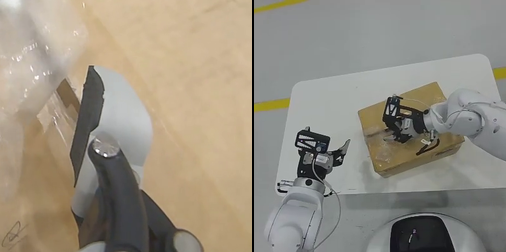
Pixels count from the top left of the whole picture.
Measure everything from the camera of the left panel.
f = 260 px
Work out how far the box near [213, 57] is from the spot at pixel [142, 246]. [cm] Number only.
11.5
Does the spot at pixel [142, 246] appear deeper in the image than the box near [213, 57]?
No
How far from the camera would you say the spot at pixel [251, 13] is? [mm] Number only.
165
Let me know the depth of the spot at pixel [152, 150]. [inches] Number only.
5.7
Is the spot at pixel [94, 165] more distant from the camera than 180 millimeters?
No
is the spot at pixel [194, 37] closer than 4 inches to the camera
No
